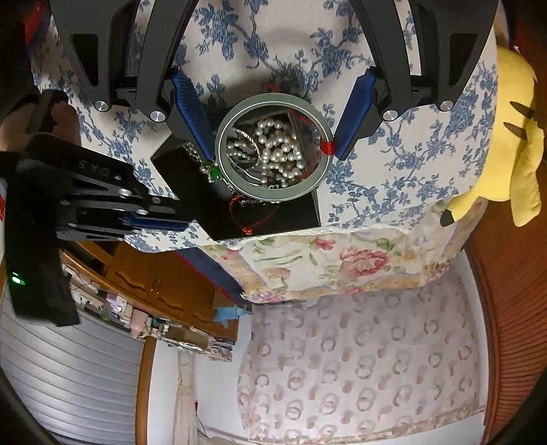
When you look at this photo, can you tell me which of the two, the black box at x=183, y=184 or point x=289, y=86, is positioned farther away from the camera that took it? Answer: black box at x=183, y=184
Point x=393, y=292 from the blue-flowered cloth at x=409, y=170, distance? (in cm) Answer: 188.3
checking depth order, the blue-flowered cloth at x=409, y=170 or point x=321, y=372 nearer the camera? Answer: blue-flowered cloth at x=409, y=170
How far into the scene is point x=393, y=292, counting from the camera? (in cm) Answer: 162.8
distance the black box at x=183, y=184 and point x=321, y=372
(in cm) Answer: 196.8
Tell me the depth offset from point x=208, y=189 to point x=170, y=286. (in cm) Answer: 114.8
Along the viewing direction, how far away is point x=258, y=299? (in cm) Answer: 133.5
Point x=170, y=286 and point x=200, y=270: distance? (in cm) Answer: 54.2
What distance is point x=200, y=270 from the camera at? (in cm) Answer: 108.8
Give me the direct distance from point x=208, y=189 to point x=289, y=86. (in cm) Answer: 15.1
